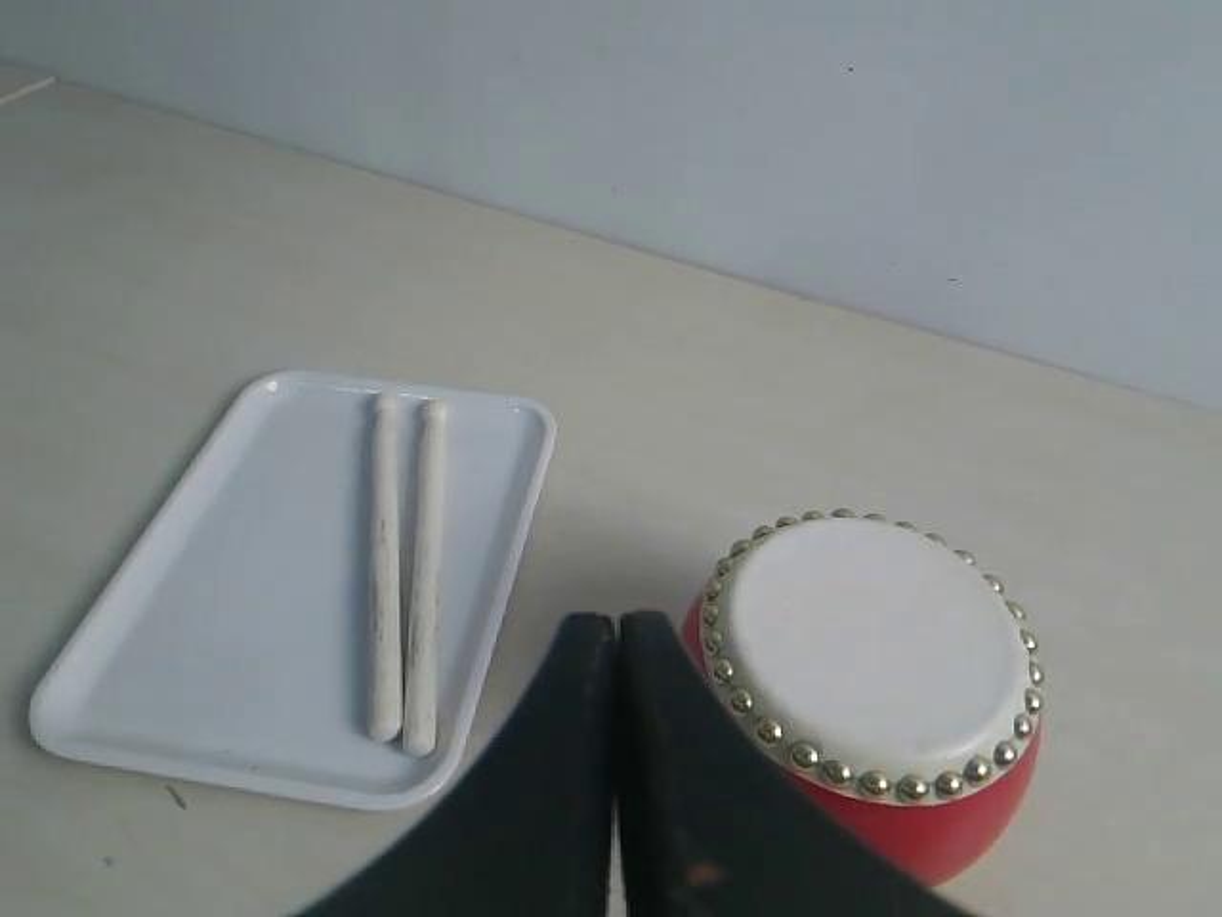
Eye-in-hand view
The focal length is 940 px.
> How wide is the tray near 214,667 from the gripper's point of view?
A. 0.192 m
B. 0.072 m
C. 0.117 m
A.
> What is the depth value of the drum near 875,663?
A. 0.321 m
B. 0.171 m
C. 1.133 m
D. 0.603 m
A.
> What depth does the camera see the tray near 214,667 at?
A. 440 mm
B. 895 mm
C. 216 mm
A.
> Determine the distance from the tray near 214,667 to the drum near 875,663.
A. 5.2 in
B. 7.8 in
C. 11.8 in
C.
